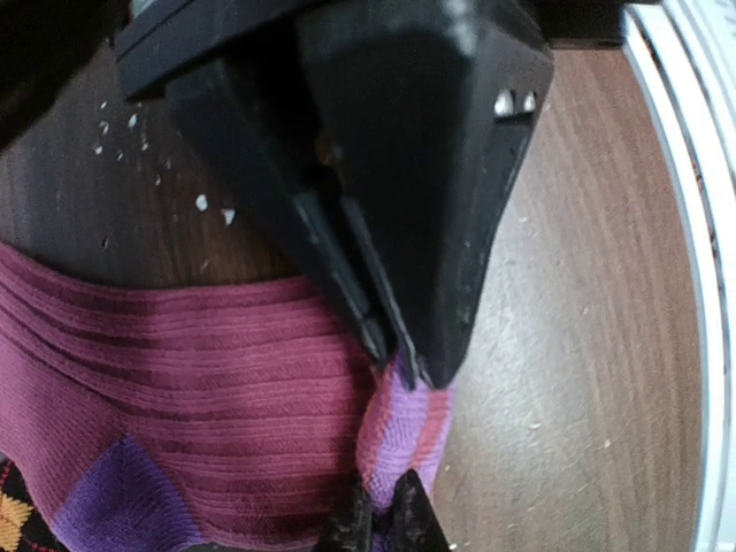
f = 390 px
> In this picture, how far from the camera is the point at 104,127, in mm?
Around 100 mm.
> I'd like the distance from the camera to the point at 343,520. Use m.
The point at 343,520 sits about 0.069 m away.
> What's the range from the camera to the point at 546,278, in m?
About 0.112 m.
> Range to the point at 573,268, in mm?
It's 113 mm away.
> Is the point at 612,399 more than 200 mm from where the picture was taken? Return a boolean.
false
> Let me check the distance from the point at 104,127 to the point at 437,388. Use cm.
My estimate is 13.1 cm.
